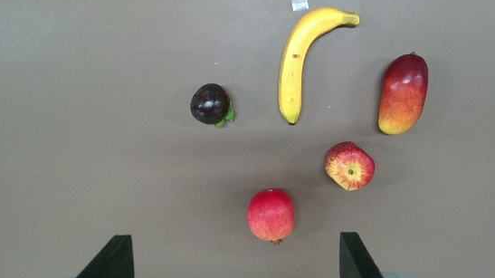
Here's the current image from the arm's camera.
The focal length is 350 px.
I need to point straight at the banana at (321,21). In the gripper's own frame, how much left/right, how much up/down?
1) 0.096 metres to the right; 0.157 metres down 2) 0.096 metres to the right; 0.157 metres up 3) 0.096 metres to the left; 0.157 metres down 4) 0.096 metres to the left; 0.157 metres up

2

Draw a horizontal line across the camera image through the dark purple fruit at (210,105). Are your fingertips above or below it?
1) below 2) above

1

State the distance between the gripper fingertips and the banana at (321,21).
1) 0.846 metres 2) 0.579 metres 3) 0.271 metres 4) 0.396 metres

4

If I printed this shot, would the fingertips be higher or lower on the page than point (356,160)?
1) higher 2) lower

2

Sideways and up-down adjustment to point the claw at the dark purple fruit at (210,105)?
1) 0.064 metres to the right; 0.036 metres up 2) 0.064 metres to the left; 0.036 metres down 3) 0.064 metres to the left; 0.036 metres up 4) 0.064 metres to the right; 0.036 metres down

3

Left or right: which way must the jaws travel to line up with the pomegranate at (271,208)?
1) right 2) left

1

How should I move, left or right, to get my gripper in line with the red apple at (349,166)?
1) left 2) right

2

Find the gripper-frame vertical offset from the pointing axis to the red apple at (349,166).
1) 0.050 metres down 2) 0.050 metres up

1

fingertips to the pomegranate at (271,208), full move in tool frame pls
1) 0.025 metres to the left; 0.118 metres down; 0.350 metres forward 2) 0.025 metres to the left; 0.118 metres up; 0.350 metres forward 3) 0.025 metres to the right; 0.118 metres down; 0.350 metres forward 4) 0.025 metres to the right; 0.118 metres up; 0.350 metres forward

3

